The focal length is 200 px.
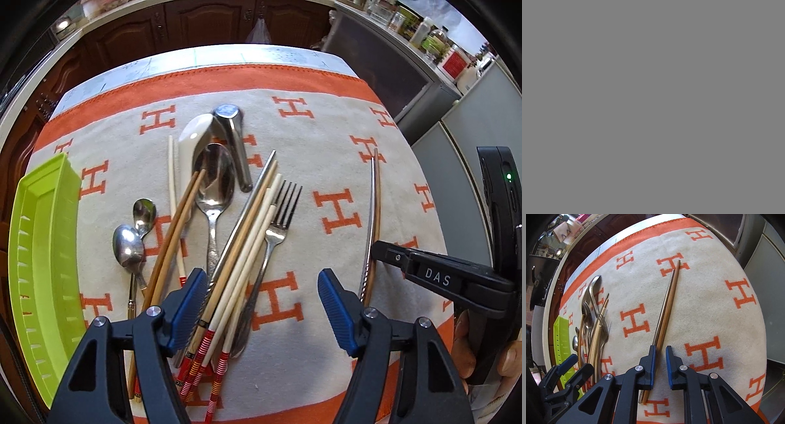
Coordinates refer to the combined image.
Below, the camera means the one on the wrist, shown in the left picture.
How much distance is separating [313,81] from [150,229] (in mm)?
335

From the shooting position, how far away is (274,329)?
16.4cm

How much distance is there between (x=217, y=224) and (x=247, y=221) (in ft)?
0.093

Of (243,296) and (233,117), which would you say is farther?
(233,117)

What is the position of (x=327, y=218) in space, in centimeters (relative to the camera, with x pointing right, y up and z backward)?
(7.1, 0.3, -20.2)

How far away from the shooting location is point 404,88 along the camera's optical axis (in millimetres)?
430

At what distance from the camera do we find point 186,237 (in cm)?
17.8

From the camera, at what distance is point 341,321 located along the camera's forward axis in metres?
0.071

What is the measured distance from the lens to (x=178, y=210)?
176mm

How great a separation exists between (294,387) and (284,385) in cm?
1.2

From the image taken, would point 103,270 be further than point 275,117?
No

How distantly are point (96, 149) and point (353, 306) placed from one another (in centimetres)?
31.6

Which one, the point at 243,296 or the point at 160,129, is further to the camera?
the point at 160,129

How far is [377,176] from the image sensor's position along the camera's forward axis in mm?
229

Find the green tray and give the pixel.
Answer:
(42, 254)

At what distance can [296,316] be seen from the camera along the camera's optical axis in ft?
0.559

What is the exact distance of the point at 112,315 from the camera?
0.474 ft

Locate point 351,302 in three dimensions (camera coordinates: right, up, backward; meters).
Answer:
(0.040, -0.036, -0.077)
